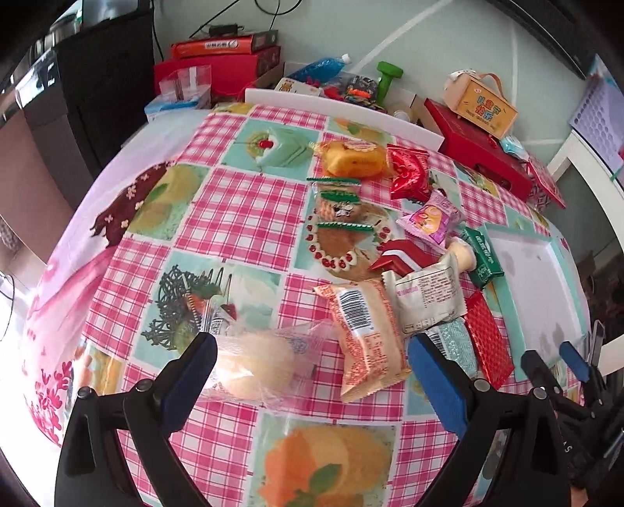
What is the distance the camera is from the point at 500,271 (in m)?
0.224

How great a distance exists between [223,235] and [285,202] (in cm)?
8.1

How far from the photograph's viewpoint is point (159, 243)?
221 millimetres

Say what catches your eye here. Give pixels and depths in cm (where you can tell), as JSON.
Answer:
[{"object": "peach packet", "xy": [367, 335], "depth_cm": 16.9}, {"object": "yellow cake", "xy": [351, 160], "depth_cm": 27.0}, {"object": "pink checked tablecloth", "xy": [242, 218], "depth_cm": 24.7}, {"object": "clear-wrapped pale bun", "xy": [254, 363]}, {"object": "blue bottle", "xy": [316, 66], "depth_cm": 47.4}]

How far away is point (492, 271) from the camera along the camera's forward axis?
8.78 inches

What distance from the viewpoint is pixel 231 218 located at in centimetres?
24.6

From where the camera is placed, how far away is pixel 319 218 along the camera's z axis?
0.263 meters

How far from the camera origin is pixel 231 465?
5.36 inches

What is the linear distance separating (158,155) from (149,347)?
0.278 meters

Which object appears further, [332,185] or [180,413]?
[332,185]

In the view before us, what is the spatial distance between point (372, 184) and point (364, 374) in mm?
250

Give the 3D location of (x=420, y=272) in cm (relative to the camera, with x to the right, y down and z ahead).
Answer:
(9.9, 0.4, 20.1)

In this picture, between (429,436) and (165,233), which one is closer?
(429,436)

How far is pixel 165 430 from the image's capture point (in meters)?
0.053

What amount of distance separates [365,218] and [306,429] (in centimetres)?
23.3

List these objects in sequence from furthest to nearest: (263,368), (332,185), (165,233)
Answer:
(332,185) → (165,233) → (263,368)

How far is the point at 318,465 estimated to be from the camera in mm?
146

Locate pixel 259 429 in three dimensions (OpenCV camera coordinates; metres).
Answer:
(-0.041, 0.129, 0.157)
